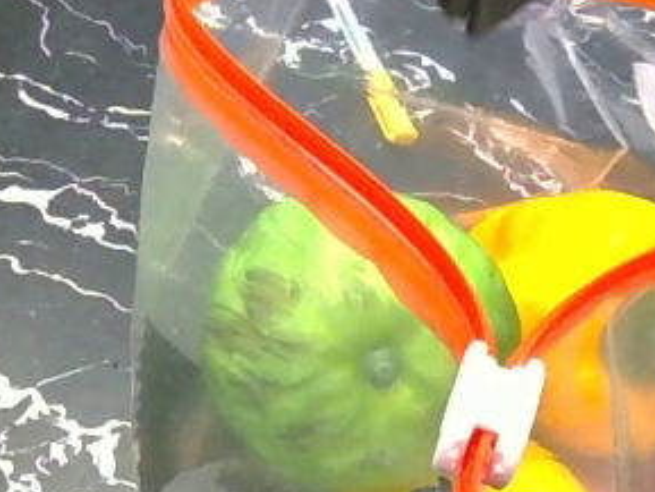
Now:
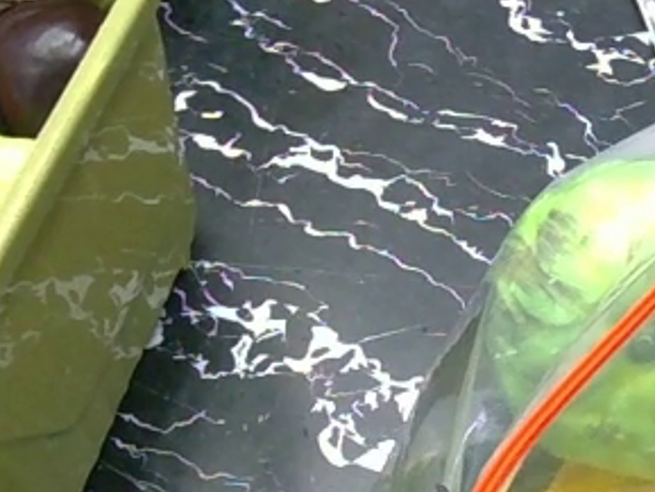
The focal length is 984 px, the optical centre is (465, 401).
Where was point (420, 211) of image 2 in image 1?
[96, 226]
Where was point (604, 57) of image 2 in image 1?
[291, 46]
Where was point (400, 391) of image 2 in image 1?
[92, 439]
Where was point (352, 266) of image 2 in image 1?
[19, 295]
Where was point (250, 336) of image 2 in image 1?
out of view
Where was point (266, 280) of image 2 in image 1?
out of view
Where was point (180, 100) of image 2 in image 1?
out of view
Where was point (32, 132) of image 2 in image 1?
out of view
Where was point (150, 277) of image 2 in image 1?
out of view
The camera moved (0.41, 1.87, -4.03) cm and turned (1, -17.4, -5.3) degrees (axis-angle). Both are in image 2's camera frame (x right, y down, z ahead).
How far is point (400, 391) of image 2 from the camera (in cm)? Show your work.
Same point in image 1: (92, 439)
Lens distortion: small
Corrected for the turn = (92, 439) rotated by (-1, 17.4, 5.3) degrees = (404, 434)
Parallax in y = 434 - 391 = 43 px
Pixels from centre = 434 - 401 = 33 px
Depth = (focal length * move down - pixels from centre * move ahead) / parallax = (984 * 1.87 - 33 * (-4.03)) / 43 = (1840.08 - (-132.99)) / 43 = 1973.07 / 43 = 45.9 cm
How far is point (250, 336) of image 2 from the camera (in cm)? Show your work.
Same point in image 1: out of view, so can't triangulate
Depth by eye ≈ 46.4 cm
